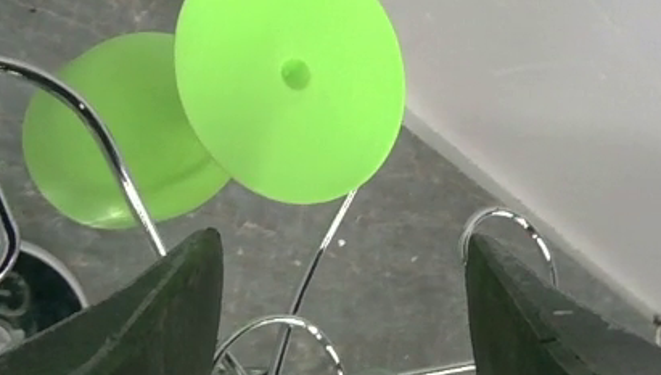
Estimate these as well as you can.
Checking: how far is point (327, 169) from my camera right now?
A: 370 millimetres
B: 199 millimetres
B: 199 millimetres
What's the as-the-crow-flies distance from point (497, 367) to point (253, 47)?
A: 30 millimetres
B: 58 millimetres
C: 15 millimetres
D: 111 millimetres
D: 111 millimetres
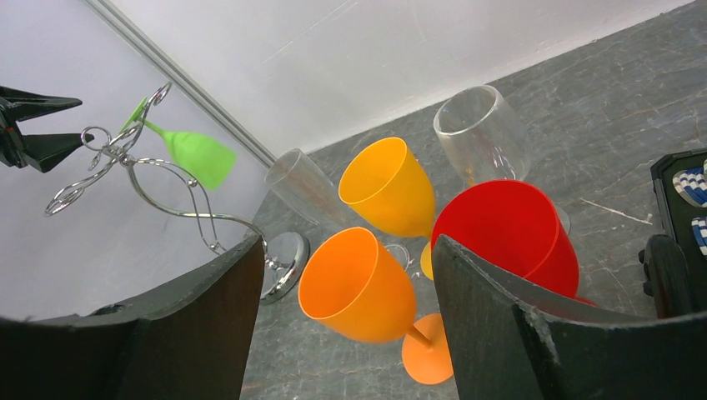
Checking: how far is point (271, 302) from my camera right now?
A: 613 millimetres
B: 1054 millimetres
A: 613 millimetres
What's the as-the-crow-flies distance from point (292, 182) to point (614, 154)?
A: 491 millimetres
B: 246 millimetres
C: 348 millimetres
C: 348 millimetres
